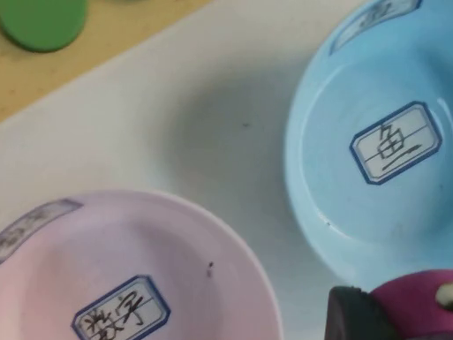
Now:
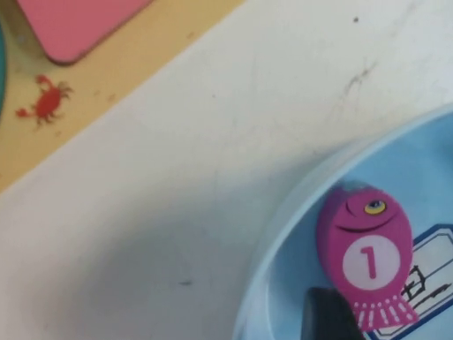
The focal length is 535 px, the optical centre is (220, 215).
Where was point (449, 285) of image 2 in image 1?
[419, 146]
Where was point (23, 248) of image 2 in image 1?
[142, 86]
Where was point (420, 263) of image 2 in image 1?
[401, 127]
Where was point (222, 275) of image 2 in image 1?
[268, 123]
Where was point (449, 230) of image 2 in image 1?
[420, 106]
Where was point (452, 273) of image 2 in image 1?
[422, 137]
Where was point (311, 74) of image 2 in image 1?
out of view
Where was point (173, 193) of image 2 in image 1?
[243, 61]
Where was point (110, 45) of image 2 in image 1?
out of view
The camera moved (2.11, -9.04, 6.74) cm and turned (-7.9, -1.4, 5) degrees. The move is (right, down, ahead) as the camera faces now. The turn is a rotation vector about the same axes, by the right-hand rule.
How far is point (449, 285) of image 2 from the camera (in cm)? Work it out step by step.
Match in image 1: (419, 146)
Lens distortion: small
Without the rotation = (419, 146) rotated by (7.9, 1.4, -5) degrees = (430, 50)
Parallax in y = 50 - 285 = -235 px
Pixels from centre = 50 - 215 = -165 px
Depth = (focal length * move down - pixels from centre * move ahead) / parallax = (535 * (-9.04) - (-165) * 6.74) / (-235) = (-4836.4 - (-1112.1)) / (-235) = -3724.3 / (-235) = 15.8 cm
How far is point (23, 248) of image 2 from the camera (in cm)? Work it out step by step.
Match in image 1: (142, 86)
Lens distortion: small
Without the rotation = (142, 86) rotated by (7.9, 1.4, -5) degrees = (138, 13)
Parallax in y = 13 - 248 = -235 px
Pixels from centre = 13 - 215 = -202 px
Depth = (focal length * move down - pixels from centre * move ahead) / parallax = (535 * (-9.04) - (-202) * 6.74) / (-235) = (-4836.4 - (-1361.48)) / (-235) = -3474.92 / (-235) = 14.8 cm
